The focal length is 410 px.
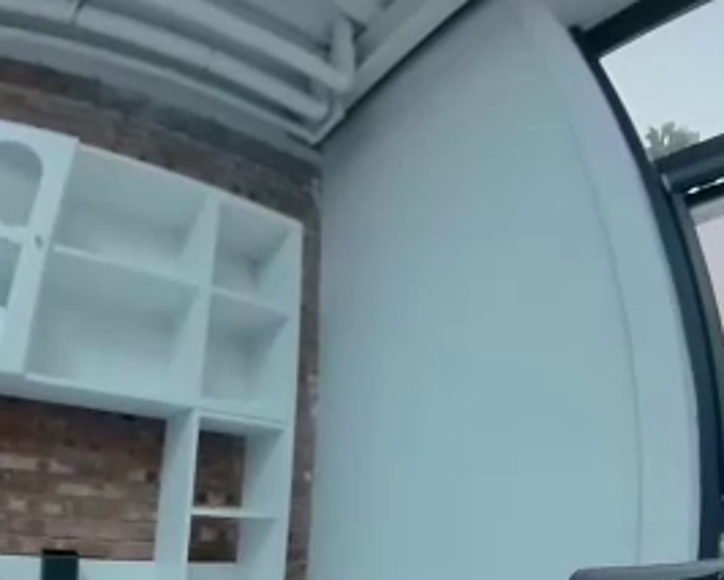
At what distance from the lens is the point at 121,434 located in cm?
96.8

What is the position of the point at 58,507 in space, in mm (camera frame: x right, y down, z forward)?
(-778, 535, 764)

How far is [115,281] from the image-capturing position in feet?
3.08

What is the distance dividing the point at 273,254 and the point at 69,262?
662 mm

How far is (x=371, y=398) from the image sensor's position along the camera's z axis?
1.34 metres

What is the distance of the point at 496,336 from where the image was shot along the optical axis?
113.1cm

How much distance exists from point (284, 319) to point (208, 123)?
1004 mm

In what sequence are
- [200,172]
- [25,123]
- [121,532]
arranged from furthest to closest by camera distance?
[200,172] > [25,123] > [121,532]

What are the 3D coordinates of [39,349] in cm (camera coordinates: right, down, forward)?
(-82.0, 10.3, 85.3)

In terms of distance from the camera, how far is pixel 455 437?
1089 mm

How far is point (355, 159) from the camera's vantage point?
6.063 feet

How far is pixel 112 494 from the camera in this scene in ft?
2.89

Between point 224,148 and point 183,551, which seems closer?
point 183,551

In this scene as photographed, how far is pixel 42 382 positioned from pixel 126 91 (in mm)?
1295

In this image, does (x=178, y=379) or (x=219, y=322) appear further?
(x=219, y=322)

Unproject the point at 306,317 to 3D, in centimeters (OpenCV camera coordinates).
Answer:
(-21.2, 10.1, 163.1)

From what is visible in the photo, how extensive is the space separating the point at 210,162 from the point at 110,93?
47.2cm

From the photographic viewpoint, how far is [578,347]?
0.98 m

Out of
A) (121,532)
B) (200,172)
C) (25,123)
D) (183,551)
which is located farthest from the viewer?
(200,172)

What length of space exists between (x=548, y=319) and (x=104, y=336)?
115.4 centimetres

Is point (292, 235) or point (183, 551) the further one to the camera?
point (292, 235)

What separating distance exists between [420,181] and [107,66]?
1215mm

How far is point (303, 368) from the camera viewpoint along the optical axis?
1.53 m
